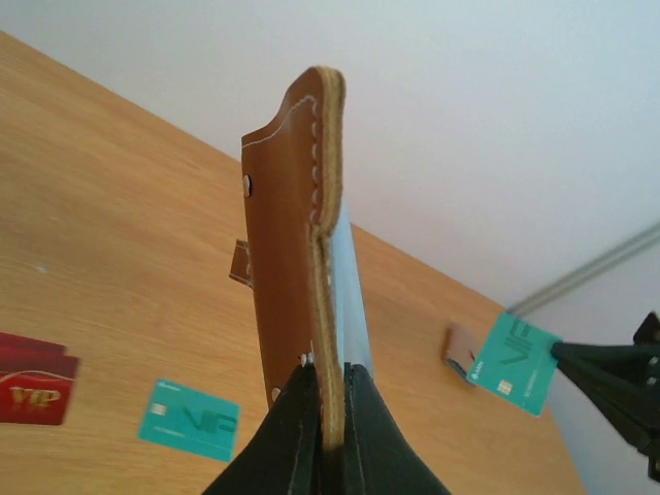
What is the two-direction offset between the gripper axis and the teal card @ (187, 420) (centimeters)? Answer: left 12.7cm / down 22.2cm
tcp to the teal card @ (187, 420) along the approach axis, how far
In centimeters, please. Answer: about 17.8cm
